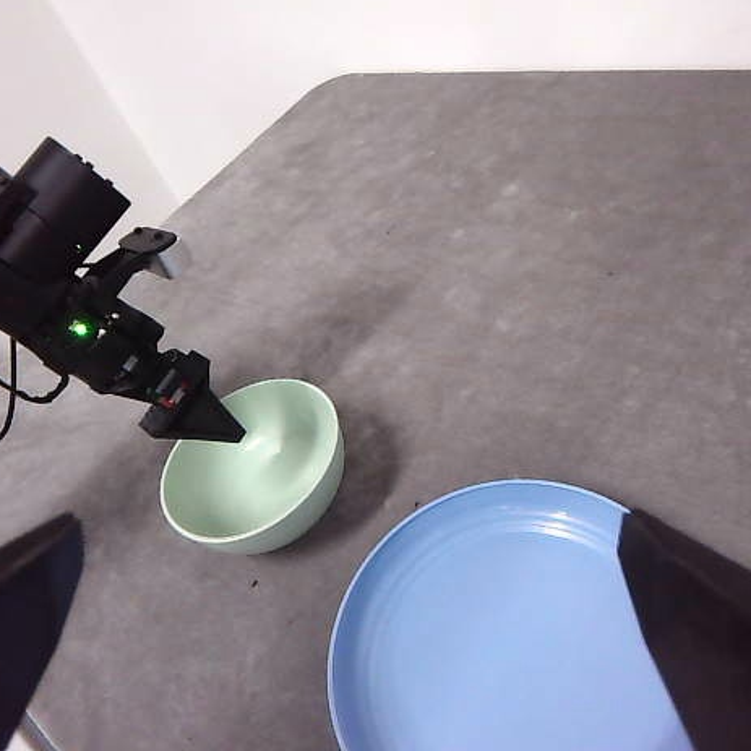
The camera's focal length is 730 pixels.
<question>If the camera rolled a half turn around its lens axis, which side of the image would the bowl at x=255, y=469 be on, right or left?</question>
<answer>Right.</answer>
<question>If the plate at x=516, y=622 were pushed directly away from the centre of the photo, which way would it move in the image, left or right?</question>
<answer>Right.</answer>
